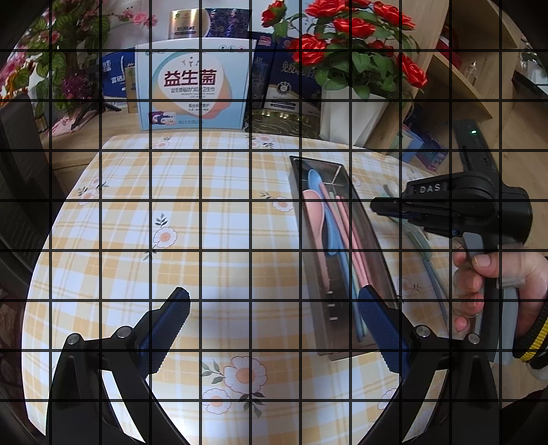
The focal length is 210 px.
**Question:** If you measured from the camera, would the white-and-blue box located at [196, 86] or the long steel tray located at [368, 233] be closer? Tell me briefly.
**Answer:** I'd say the long steel tray.

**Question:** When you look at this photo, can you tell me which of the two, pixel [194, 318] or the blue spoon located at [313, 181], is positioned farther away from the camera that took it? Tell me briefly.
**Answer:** I'd go with the blue spoon located at [313, 181].

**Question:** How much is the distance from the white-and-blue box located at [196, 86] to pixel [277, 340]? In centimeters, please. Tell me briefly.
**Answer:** It comes to 50.8 cm.

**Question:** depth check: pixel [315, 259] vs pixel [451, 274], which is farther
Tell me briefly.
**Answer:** It would be pixel [451, 274].

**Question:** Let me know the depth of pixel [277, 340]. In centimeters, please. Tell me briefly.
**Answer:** Roughly 18.7 cm from the viewpoint.

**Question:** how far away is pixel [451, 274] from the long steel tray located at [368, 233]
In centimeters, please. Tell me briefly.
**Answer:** Estimated: 23.8 cm.

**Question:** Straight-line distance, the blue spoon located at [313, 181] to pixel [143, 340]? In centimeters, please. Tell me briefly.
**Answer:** Approximately 31.0 cm.

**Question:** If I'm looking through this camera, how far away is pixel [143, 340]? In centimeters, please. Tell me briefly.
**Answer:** Approximately 6.1 cm.

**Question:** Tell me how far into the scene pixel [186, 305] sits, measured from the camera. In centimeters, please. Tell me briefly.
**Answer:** Roughly 10.1 cm from the viewpoint.

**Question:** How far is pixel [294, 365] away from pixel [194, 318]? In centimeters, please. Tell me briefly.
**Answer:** It's about 10.9 cm.

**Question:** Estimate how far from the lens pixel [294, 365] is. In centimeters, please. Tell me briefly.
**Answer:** Pixel [294, 365] sits about 17.3 cm away.

